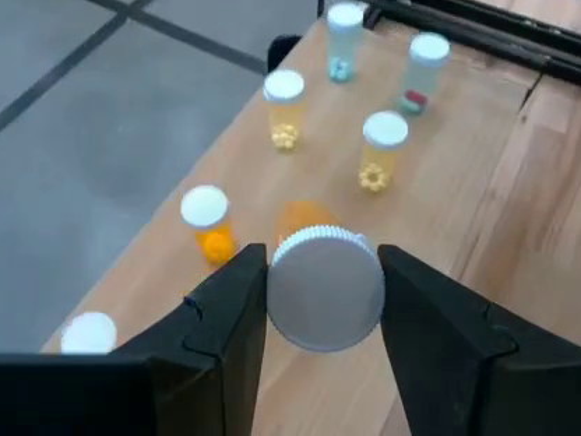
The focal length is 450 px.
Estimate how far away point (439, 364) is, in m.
0.07
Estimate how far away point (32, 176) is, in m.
1.53
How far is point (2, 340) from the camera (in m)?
1.25
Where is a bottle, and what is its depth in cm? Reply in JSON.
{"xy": [429, 46], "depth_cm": 31.7}
